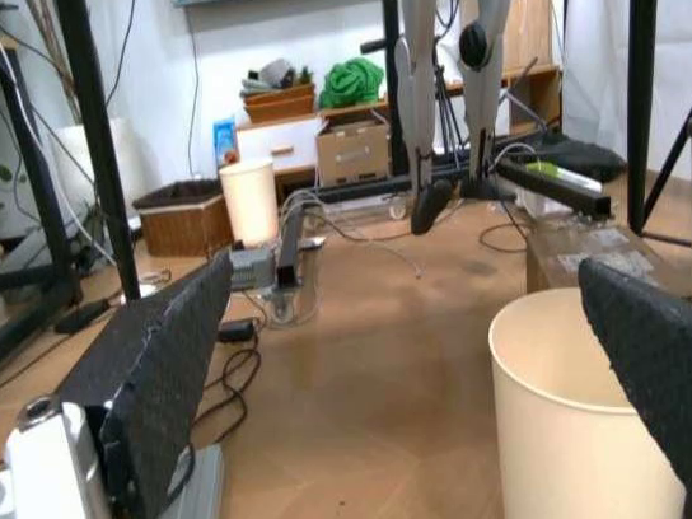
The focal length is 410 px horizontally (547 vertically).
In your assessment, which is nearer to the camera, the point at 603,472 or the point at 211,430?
the point at 603,472

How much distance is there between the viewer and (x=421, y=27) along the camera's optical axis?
101.9 centimetres

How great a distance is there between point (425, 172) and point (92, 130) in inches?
31.38

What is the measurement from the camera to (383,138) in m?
2.053

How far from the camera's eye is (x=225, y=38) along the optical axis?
2.434 m

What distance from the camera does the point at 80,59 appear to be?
81.1 cm

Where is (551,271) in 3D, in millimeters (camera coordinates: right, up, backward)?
(376, -17, -733)

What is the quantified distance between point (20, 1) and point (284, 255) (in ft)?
7.271

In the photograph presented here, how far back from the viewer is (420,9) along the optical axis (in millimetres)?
1008

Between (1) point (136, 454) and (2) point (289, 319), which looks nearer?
(1) point (136, 454)

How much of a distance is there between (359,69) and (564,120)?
1.189 m

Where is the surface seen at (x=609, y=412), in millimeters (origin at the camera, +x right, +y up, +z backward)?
(247, -108, -371)

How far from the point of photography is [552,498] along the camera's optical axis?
1.405 ft

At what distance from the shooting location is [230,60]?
96.89 inches

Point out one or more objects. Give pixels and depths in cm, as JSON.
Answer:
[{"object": "cream bin", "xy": [580, 426], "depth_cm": 38.5}]

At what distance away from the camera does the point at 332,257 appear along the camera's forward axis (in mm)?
1634

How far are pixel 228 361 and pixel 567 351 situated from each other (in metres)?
0.822
